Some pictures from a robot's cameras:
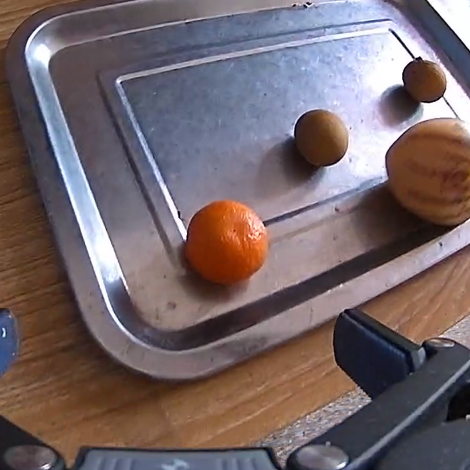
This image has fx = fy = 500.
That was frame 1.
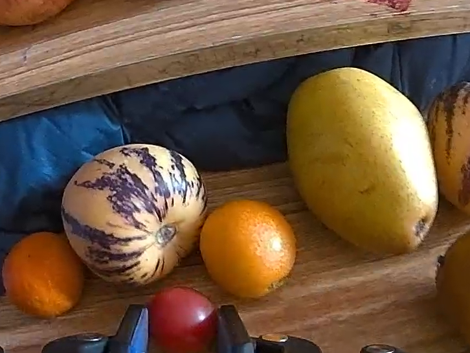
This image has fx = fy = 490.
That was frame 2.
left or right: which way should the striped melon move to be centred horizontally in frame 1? left
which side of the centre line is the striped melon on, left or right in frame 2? left
